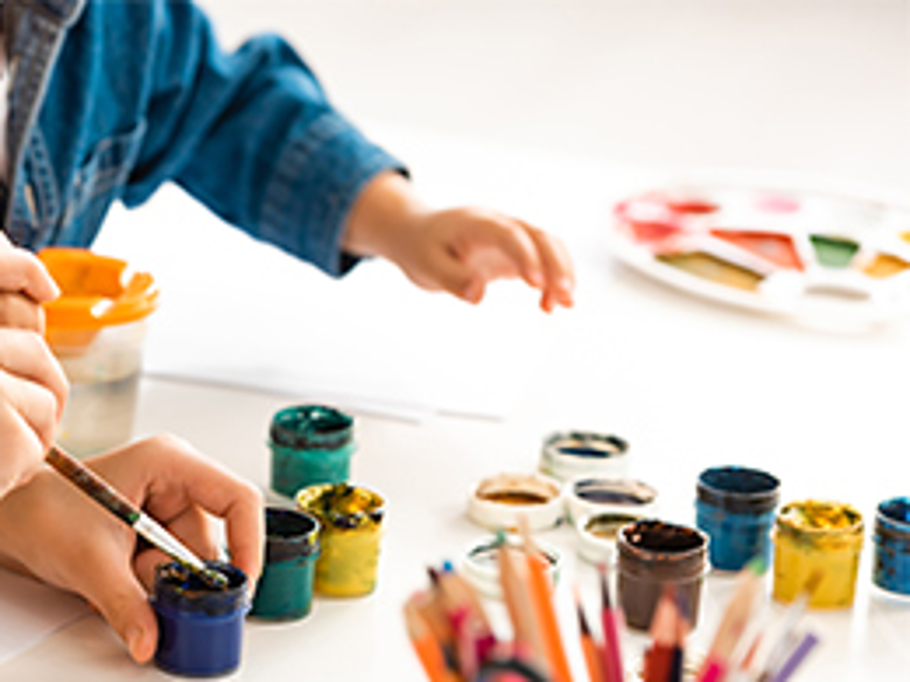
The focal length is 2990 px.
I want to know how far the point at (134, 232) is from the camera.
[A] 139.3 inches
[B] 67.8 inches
[B] 67.8 inches
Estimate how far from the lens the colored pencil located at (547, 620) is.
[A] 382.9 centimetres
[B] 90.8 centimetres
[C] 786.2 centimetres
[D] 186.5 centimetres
[B] 90.8 centimetres
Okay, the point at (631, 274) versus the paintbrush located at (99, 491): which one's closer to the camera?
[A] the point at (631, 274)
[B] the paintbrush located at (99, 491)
[B] the paintbrush located at (99, 491)
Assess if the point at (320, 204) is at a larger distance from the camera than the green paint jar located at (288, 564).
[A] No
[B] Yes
[B] Yes
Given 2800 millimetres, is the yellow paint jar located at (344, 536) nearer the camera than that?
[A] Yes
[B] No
[A] Yes
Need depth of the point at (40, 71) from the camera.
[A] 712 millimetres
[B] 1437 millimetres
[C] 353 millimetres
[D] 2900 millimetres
[B] 1437 millimetres
